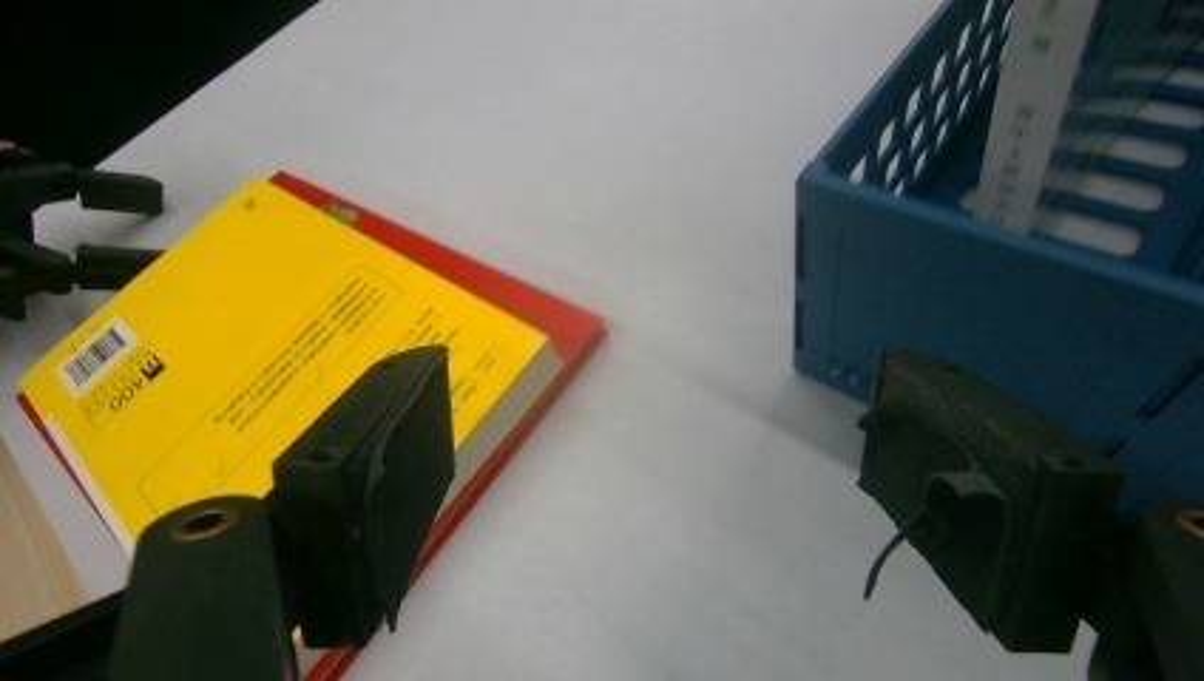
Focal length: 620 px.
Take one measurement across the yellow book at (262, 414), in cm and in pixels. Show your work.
Physical size: about 14.6 cm
Edges: (118, 538), (431, 271)
Apparent size = sqrt((431 - 118)^2 + (538 - 271)^2) = 411 px
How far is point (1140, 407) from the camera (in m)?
0.132
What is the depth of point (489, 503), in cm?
22.0
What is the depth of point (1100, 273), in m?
0.116
